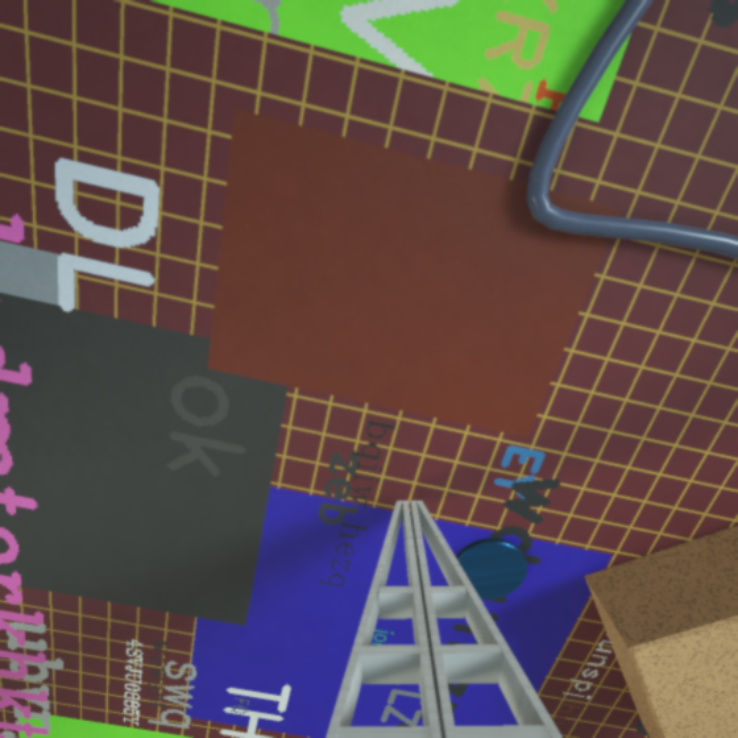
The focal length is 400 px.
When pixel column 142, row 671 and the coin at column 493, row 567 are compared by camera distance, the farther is pixel column 142, row 671.
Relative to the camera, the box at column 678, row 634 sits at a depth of 4.0in.
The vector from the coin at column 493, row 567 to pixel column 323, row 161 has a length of 4.7in.
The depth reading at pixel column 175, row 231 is 3.7in.
